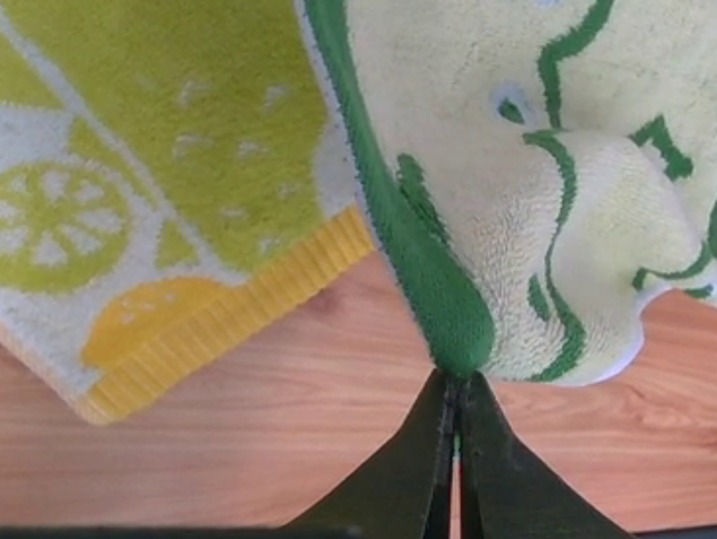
From where the picture was taken, the lime-patterned towel located at (116, 98) is about twenty centimetres away.
Relative to the camera, the spot at pixel (73, 394) sits at a depth of twenty-two centimetres.
From the viewpoint of this photo, the spot at pixel (431, 247) is sixteen centimetres away.
The real-world distance between the spot at pixel (431, 247) and the lime-patterned towel located at (116, 98) is approximately nine centimetres.
From the camera's viewpoint, the closer of the spot at pixel (181, 36) and the spot at pixel (453, 289) is the spot at pixel (453, 289).
Looking through the camera, the spot at pixel (453, 304) is about fifteen centimetres away.
The spot at pixel (606, 6) sits twenty-three centimetres from the camera.
